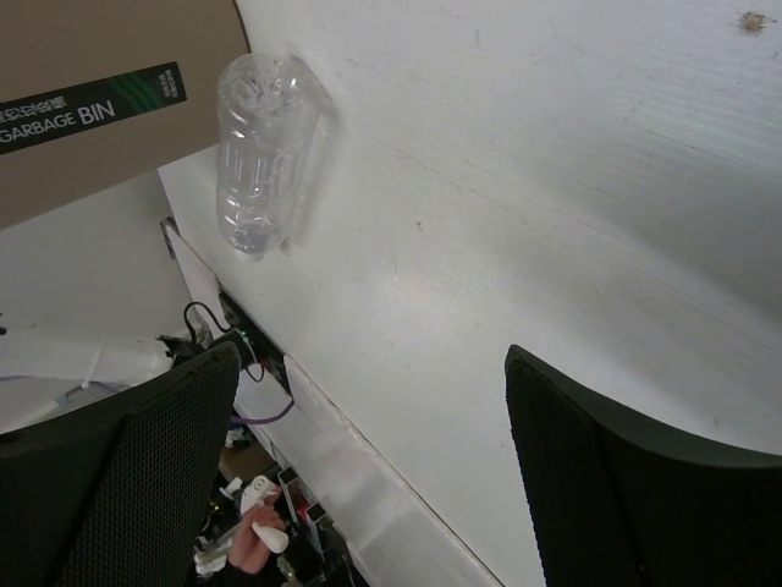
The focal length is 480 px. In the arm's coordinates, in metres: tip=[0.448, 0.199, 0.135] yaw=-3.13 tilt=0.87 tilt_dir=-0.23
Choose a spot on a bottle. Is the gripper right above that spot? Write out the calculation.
Bottle: pixel (266, 94)
Spot straight below the gripper: (581, 225)
Error right in the image ≈ -0.207 m
Error up in the image ≈ 0.013 m
Image right, in the arm's axes = (cos(yaw), sin(yaw)) = (cos(-3.13), sin(-3.13)) = (-1.000, -0.012)
Image up, in the arm's axes = (-sin(yaw), cos(yaw)) = (0.012, -1.000)
Move = error right × image right + error up × image up = -0.207 × (-1.000, -0.012) + 0.013 × (0.012, -1.000) = (0.207, -0.011) m
Target = tip + move = (0.448, 0.199) + (0.207, -0.011) = (0.655, 0.188) m
Length of the move = √(0.207² + (-0.011)²) = 0.207 m
Lined up (within 0.02 m)? 0.207 ≥ 0.02, so no
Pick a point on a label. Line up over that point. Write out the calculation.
Label: pixel (47, 116)
Spot straight below the gripper: (581, 225)
Error right in the image ≈ -0.274 m
Error up in the image ≈ 0.007 m
Image right, in the arm's axes = (cos(yaw), sin(yaw)) = (cos(-3.13), sin(-3.13)) = (-1.000, -0.012)
Image up, in the arm's axes = (-sin(yaw), cos(yaw)) = (0.012, -1.000)
Move = error right × image right + error up × image up = -0.274 × (-1.000, -0.012) + 0.007 × (0.012, -1.000) = (0.274, -0.004) m
Target = tip + move = (0.448, 0.199) + (0.274, -0.004) = (0.722, 0.195) m
Length of the move = √(0.274² + (-0.004)²) = 0.274 m
Already lined up (within 0.02 m)? 0.274 ≥ 0.02, so no
